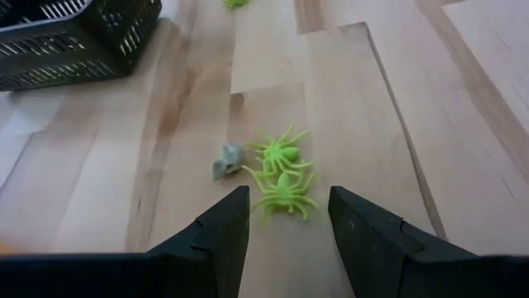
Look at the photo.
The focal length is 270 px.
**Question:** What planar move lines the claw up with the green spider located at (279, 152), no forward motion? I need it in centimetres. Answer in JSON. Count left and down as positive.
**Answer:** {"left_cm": 0.4, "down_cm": -1.2}

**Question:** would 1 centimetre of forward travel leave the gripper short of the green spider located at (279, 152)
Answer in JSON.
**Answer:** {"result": true}

